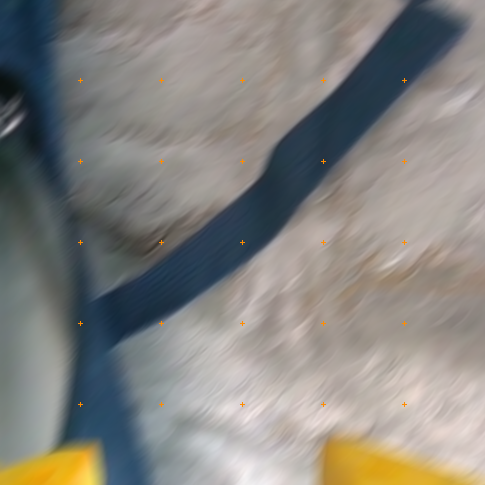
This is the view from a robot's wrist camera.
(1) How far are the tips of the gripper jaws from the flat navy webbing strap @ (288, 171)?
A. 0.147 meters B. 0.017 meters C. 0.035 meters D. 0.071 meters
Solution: A.
